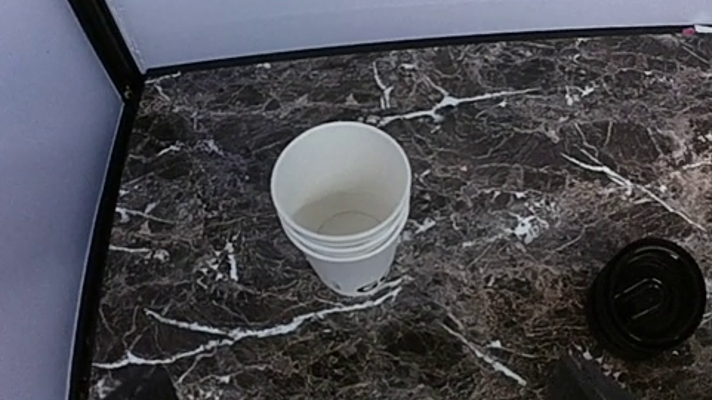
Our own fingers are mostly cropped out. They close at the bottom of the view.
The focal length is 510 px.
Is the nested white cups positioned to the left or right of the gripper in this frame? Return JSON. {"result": "left"}
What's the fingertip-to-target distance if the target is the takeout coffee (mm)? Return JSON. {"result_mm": 344}
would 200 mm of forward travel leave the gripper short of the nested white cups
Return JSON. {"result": true}
